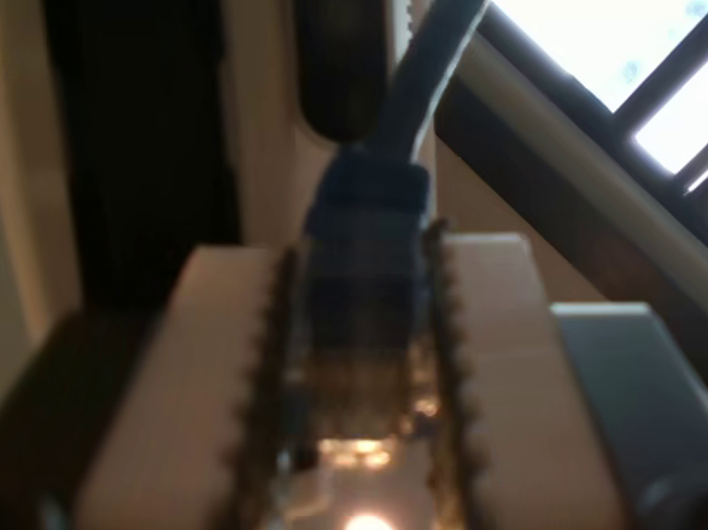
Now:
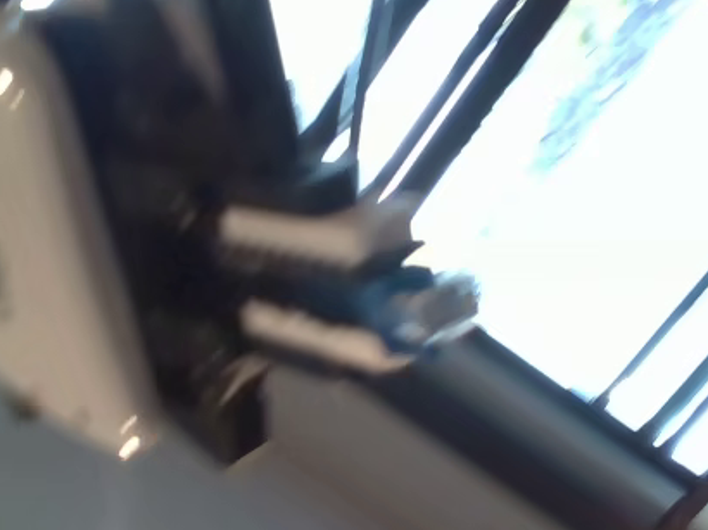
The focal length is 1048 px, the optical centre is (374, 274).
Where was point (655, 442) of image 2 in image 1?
out of view
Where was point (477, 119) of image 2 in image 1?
out of view
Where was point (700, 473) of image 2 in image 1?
out of view
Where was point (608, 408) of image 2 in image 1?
out of view
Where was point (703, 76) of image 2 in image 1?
out of view
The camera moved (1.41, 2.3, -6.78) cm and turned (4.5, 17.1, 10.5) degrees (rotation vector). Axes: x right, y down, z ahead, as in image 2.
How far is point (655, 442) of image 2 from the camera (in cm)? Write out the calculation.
In image 1: out of view, so can't triangulate
Depth ~ 252.6 cm
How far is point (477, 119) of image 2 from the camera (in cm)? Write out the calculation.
In image 1: out of view, so can't triangulate
Depth ~ 254.6 cm
